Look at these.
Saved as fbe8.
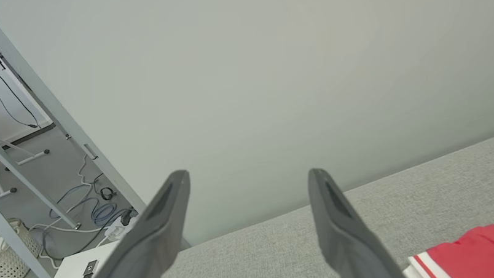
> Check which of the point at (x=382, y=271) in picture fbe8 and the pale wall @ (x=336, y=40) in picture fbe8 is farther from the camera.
The pale wall @ (x=336, y=40) in picture fbe8 is the more distant one.
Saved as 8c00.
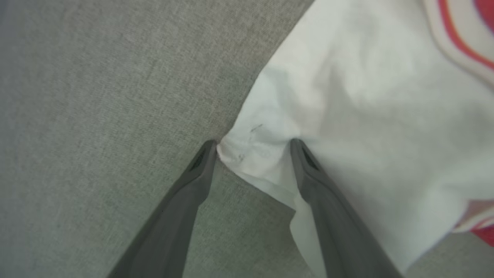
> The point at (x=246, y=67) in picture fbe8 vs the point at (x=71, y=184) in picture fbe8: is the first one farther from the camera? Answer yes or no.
no
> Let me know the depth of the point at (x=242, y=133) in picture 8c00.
About 102 millimetres.
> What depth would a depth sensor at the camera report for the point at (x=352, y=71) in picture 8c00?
I'd estimate 90 millimetres.
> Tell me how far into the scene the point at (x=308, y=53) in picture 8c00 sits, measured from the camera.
Close to 95 millimetres.
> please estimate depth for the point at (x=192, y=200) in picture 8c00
Roughly 74 millimetres from the viewpoint.
